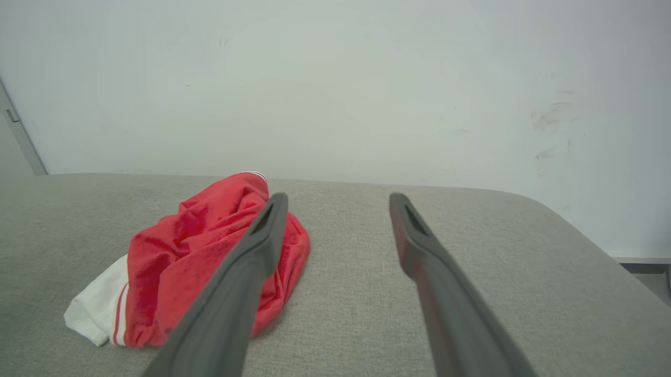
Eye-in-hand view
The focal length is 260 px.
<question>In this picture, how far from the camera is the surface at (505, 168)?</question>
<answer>62.7 cm</answer>
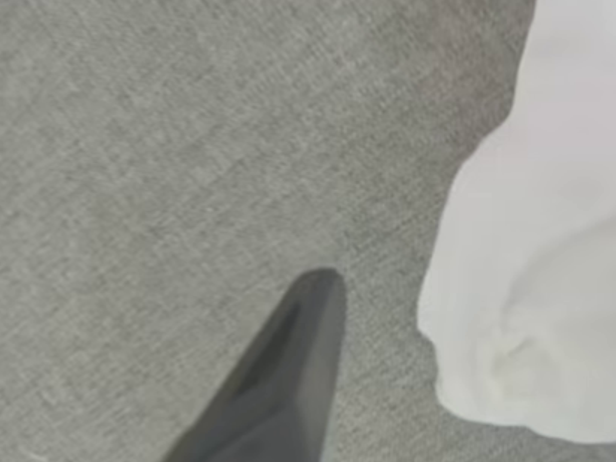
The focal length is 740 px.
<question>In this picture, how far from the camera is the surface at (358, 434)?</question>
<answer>16.3 cm</answer>
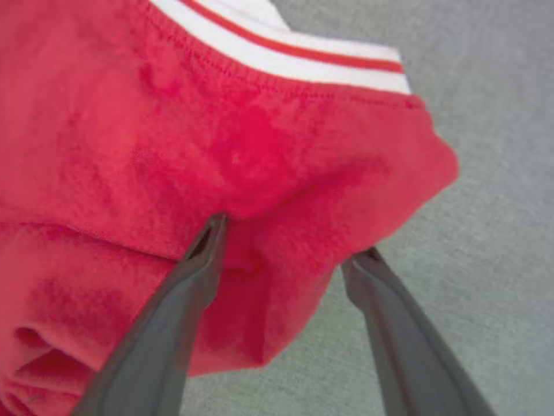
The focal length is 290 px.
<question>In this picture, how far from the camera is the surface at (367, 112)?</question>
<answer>10.6 cm</answer>
